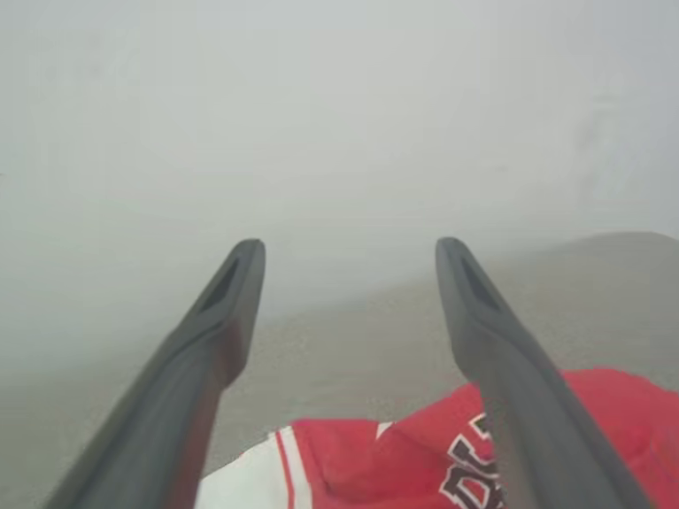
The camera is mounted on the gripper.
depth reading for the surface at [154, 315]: 56.8 cm
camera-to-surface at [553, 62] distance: 57.8 cm
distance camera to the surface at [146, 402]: 6.7 cm
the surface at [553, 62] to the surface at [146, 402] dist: 67.8 cm
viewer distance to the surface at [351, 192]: 57.3 cm
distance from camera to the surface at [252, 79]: 47.8 cm
